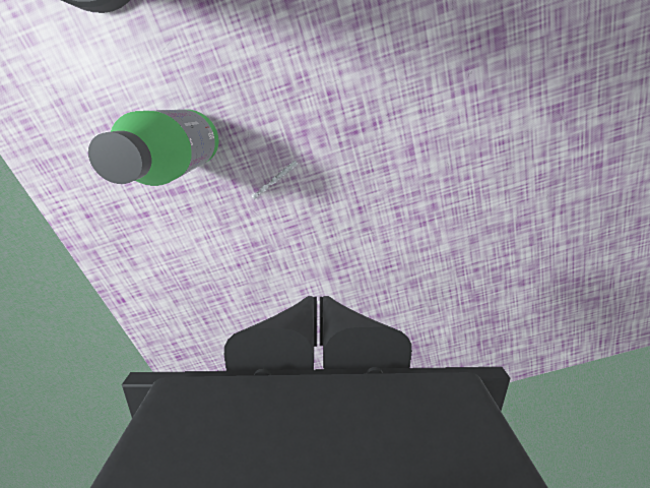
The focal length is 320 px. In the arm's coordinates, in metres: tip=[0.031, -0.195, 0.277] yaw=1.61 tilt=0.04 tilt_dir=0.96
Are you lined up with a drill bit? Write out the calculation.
Drill bit: pixel (276, 178)
Spot straight below the gripper: (311, 193)
Gap right in the image ≈ -0.035 m
Gap up in the image ≈ 0.017 m
Image right, in the arm's axes = (cos(yaw), sin(yaw)) = (cos(1.61), sin(1.61)) = (-0.039, 0.999)
Image up, in the arm's axes = (-sin(yaw), cos(yaw)) = (-0.999, -0.039)
Move = gap right × image right + gap up × image up = -0.035 × (-0.039, 0.999) + 0.017 × (-0.999, -0.039) = (-0.016, -0.036) m
New position = tip + move = (0.031, -0.195) + (-0.016, -0.036) = (0.015, -0.231) m
Length of the move = √((-0.016)² + (-0.036)²) = 0.039 m
Lined up (within 0.02 m)? 0.039 ≥ 0.02, so no
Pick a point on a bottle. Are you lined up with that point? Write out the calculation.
Bottle: pixel (153, 146)
Spot straight below the gripper: (311, 193)
Gap right in the image ≈ -0.103 m
Gap up in the image ≈ 0.060 m
Image right, in the arm's axes = (cos(yaw), sin(yaw)) = (cos(1.61), sin(1.61)) = (-0.039, 0.999)
Image up, in the arm's axes = (-sin(yaw), cos(yaw)) = (-0.999, -0.039)
Move = gap right × image right + gap up × image up = -0.103 × (-0.039, 0.999) + 0.060 × (-0.999, -0.039) = (-0.056, -0.105) m
New position = tip + move = (0.031, -0.195) + (-0.056, -0.105) = (-0.025, -0.300) m
Length of the move = √((-0.056)² + (-0.105)²) = 0.119 m
Lined up (within 0.02 m)? 0.119 ≥ 0.02, so no
